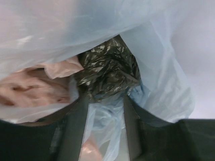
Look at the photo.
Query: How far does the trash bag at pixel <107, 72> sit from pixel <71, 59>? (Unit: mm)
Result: 46mm
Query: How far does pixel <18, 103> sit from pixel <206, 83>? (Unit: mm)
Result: 245mm
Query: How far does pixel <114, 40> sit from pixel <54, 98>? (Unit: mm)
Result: 107mm
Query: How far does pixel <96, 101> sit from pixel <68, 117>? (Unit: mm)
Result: 101mm
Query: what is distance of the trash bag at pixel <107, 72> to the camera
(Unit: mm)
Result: 168mm
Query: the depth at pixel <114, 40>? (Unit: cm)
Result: 15.7cm
